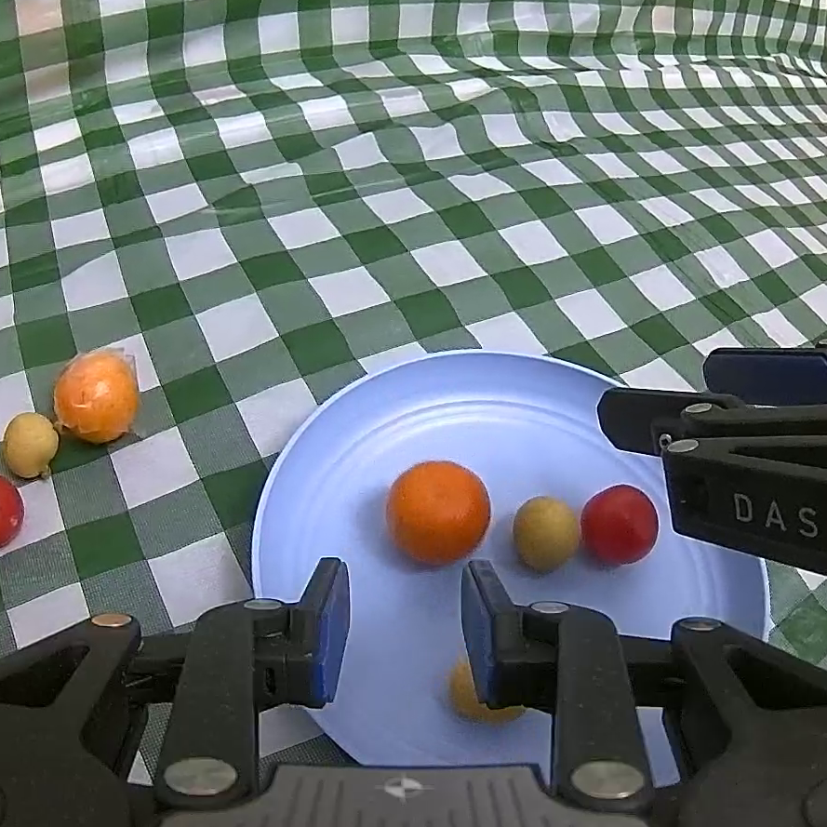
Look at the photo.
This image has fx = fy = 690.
Does the tomato located at (x=619, y=525) come before or after the image centre in a left-to-right scan?
Answer: after
Moving the yellowish fruit located at (x=546, y=532) the greatest distance sideways to touch a side border, which border, left or right, would it touch?
Answer: left
Counting pixel columns from the left edge, does the tomato located at (x=619, y=525) come after the middle column?
Answer: yes
